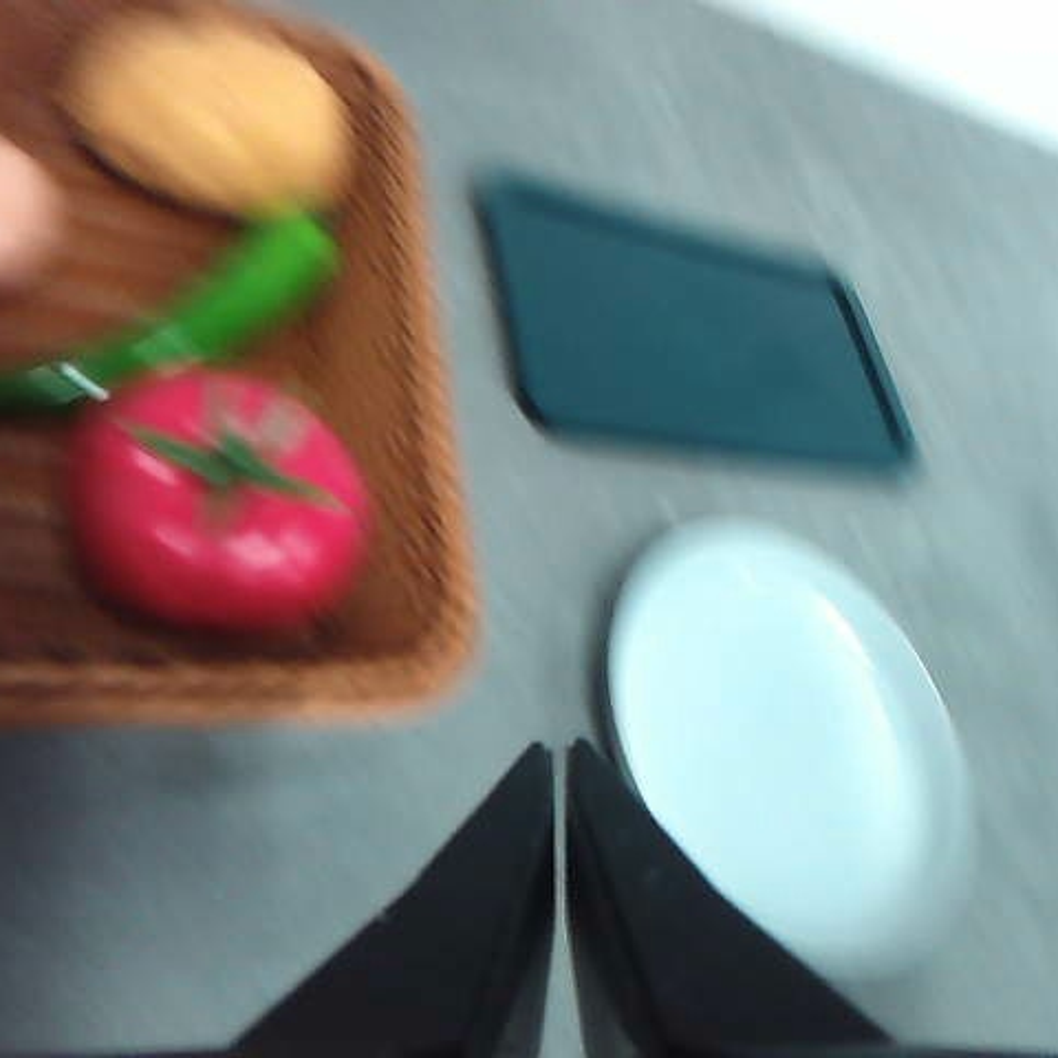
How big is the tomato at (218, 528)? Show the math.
Actual size ≈ 7.2 cm
Opposite edges: (218, 373), (218, 627)
Apparent size = 627 − 373 = 254 px
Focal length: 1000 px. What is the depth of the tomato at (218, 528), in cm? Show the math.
Distance from the camera = focal length × actual size ÷ apparent size = 1000 × 7.2 ÷ 254 = 28.3 cm
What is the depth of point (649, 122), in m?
0.626
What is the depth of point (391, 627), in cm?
31.9
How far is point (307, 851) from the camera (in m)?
0.313
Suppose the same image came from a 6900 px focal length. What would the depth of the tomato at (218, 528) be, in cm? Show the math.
Distance from the camera = focal length × actual size ÷ apparent size = 6900 × 7.2 ÷ 254 = 195.6 cm
